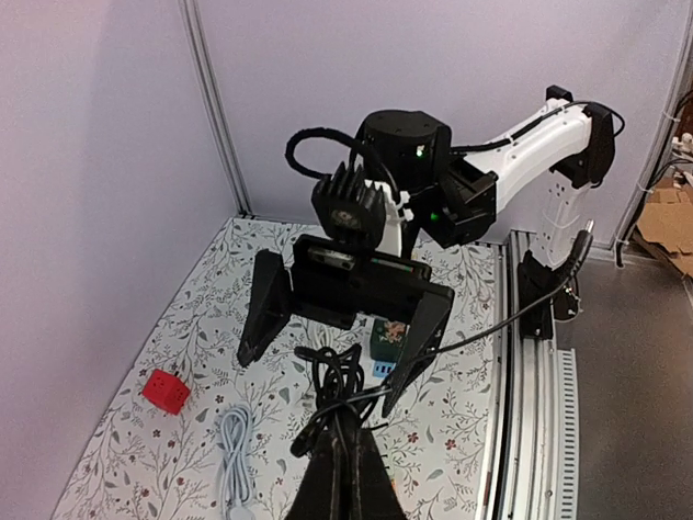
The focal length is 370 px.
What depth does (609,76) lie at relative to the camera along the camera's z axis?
21.20 inches

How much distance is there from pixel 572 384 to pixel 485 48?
64.6 cm

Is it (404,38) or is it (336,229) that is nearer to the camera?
(336,229)

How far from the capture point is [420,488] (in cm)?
49.6

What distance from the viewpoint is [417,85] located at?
69.1 centimetres

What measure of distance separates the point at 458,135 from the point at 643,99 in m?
0.414

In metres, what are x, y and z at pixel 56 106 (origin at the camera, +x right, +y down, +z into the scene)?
(-0.463, -0.242, 0.437)

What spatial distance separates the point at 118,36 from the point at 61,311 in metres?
0.504

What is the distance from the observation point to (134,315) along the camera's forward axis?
69.3 centimetres

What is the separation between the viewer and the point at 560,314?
2.258ft

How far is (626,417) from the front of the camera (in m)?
0.511

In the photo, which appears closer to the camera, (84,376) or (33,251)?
(33,251)

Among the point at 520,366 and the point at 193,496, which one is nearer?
the point at 193,496

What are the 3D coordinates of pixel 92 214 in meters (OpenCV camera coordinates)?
(-0.453, -0.079, 0.560)

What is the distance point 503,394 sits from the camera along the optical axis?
59.4 cm

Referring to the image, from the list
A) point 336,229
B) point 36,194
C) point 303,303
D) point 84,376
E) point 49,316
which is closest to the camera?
point 336,229

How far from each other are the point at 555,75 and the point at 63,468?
3.953 feet

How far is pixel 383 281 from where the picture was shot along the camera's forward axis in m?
0.247

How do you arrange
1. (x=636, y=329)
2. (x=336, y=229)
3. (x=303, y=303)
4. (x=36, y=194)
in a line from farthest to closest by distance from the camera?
(x=636, y=329) → (x=36, y=194) → (x=303, y=303) → (x=336, y=229)

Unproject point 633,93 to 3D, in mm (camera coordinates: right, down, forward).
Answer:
(571, -326, 540)

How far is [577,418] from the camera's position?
532 mm

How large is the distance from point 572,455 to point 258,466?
1.718 ft

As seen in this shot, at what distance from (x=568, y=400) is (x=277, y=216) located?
0.872 m
